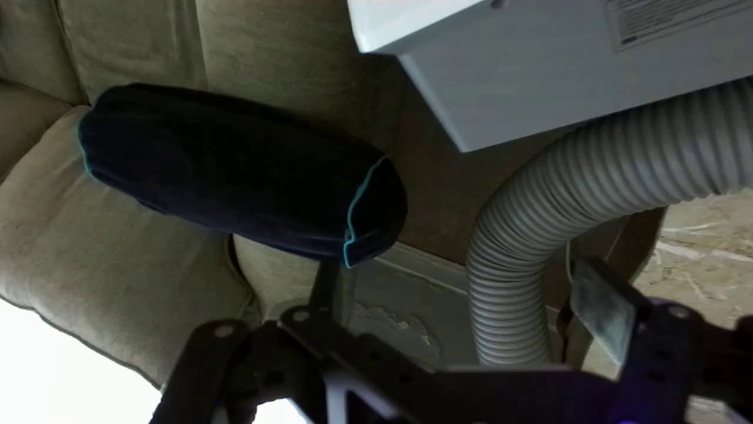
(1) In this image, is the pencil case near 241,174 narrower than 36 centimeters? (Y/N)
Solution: Y
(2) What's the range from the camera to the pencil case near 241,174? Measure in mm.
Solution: 481 millimeters
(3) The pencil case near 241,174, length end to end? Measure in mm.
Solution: 426 millimeters
